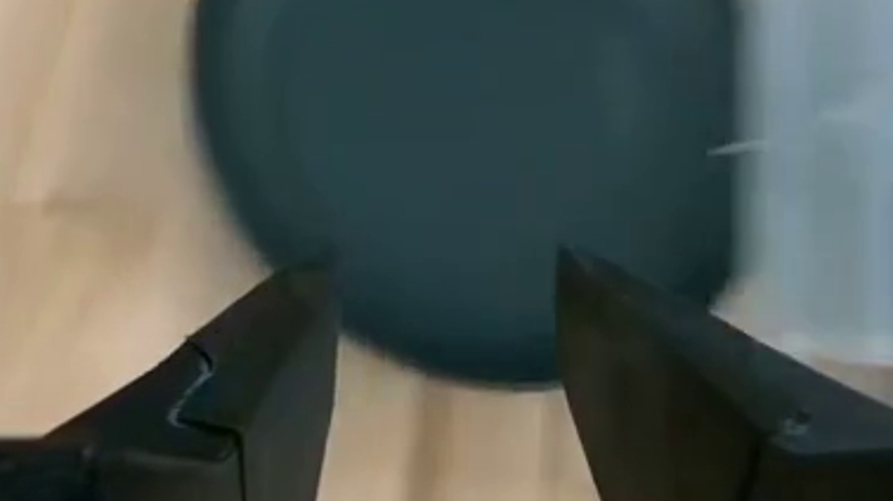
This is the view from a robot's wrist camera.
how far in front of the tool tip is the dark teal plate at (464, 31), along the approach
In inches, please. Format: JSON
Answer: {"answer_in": 6.8}
